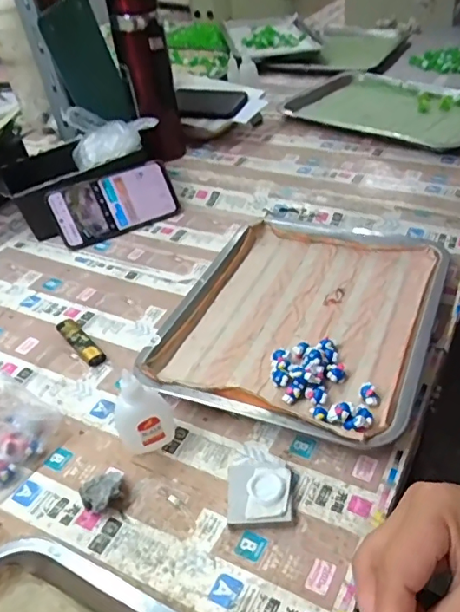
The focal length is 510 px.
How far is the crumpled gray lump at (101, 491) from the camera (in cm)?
41.0
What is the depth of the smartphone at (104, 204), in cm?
70.6
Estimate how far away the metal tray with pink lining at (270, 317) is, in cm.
55.8
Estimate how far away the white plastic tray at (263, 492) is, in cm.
40.7
